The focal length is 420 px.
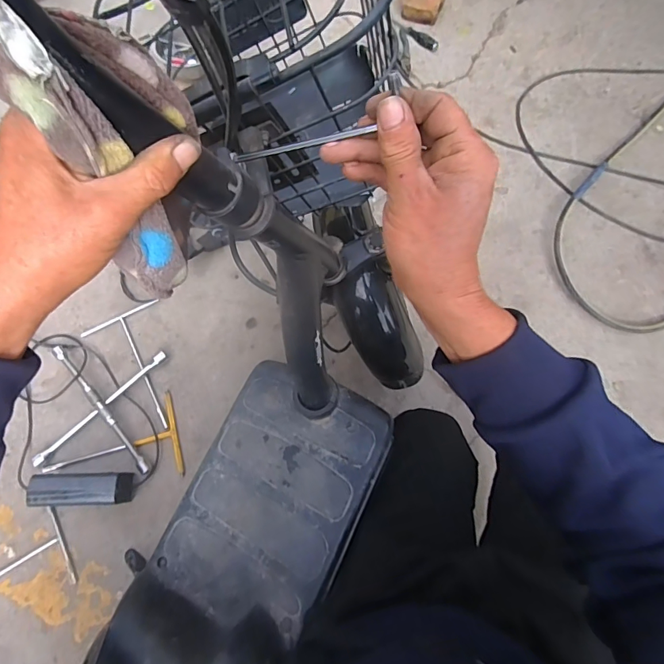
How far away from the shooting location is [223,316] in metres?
0.978

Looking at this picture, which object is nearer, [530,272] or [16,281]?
[16,281]

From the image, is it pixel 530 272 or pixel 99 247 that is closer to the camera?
pixel 99 247

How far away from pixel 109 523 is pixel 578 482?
849 millimetres

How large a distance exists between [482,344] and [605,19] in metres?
1.535

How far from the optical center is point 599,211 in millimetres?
1103

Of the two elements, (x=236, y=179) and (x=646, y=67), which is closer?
(x=236, y=179)

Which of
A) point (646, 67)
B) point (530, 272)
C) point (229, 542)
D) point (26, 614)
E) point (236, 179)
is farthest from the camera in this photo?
point (646, 67)

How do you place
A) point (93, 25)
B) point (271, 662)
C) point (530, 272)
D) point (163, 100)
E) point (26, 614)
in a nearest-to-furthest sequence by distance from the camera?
1. point (93, 25)
2. point (163, 100)
3. point (271, 662)
4. point (26, 614)
5. point (530, 272)

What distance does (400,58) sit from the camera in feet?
3.937

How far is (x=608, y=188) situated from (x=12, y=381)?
1.323m

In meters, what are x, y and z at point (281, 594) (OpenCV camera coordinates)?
(-0.073, 0.345, 0.584)

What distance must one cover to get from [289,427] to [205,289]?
0.474m

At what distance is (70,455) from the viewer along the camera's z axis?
2.794ft

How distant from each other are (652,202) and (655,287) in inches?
9.04

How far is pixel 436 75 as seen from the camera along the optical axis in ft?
3.967

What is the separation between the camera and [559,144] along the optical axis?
3.795 feet

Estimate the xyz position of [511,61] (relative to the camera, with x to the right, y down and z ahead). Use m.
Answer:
(0.507, -0.787, 1.223)

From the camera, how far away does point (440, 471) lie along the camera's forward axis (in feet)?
2.198

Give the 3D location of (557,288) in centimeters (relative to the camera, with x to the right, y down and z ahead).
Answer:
(51.8, -10.9, 105.4)

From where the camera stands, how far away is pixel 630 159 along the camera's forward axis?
1165 millimetres

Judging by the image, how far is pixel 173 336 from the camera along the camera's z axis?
95.2cm

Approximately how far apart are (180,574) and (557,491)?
52.6 centimetres
